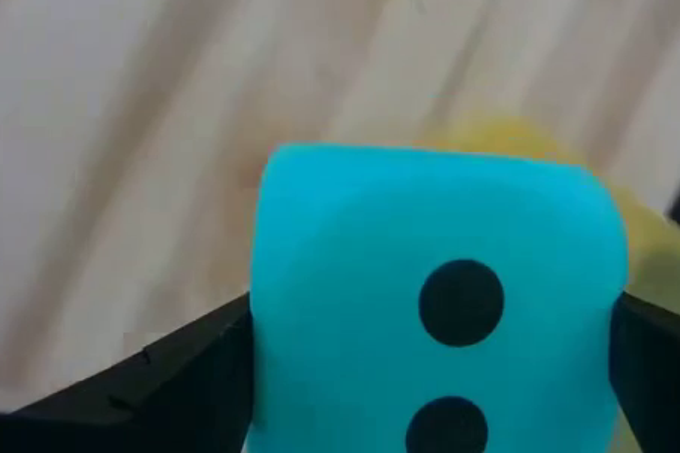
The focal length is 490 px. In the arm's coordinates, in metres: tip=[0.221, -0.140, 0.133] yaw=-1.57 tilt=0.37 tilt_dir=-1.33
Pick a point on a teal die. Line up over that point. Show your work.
Teal die: pixel (434, 322)
Spot straight below the gripper: (437, 307)
Offset right in the image ≈ -0.008 m
Offset up in the image ≈ 0.005 m, after correcting for the viewing angle (in raw pixels, the point is below the landing spot)
Image right, in the arm's axes = (cos(yaw), sin(yaw)) = (cos(-1.57), sin(-1.57)) = (0.001, -1.000)
Image up, in the arm's axes = (-sin(yaw), cos(yaw)) = (1.000, 0.001)
Move = offset right × image right + offset up × image up = -0.008 × (0.001, -1.000) + 0.005 × (1.000, 0.001) = (0.005, 0.008) m
New position = tip + move = (0.221, -0.140) + (0.005, 0.008) = (0.226, -0.132) m
Distance to move = √(0.005² + 0.008²) = 0.009 m
Lined up before moving (within 0.02 m)? 0.009 < 0.02, so yes
